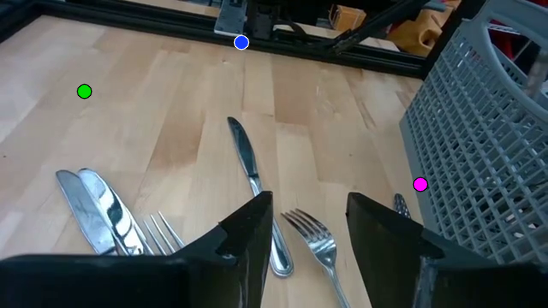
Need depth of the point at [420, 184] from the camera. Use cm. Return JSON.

{"value_cm": 33.6}

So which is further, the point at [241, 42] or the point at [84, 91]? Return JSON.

{"value": "point at [241, 42]"}

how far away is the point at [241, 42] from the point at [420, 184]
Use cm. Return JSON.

{"value_cm": 37.7}

